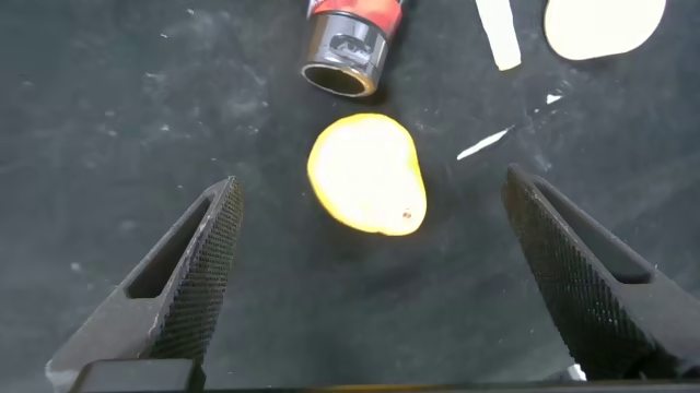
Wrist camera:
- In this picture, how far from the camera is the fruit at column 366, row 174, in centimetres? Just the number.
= 18.4
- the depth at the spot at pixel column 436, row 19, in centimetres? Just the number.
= 23.2
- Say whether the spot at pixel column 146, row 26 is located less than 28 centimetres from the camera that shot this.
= yep
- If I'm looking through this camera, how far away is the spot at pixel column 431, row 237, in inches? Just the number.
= 10.6
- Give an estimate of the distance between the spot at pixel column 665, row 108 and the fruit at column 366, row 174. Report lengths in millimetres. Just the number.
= 265
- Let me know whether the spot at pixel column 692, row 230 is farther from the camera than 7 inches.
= yep
